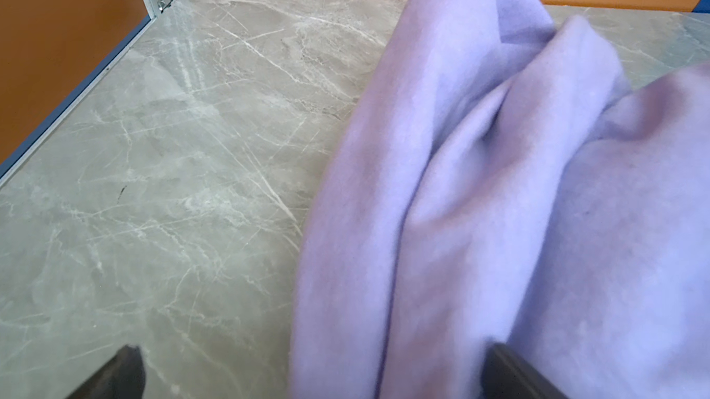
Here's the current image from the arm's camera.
wrist cam up-down from the tool axis to the cloth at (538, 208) (cm; count down as positive) = -2.5
the cloth lateral displacement from the fingertips (cm; use signs: + is right) = +7.3
gripper advance to level with the cloth (cm) = 3.4
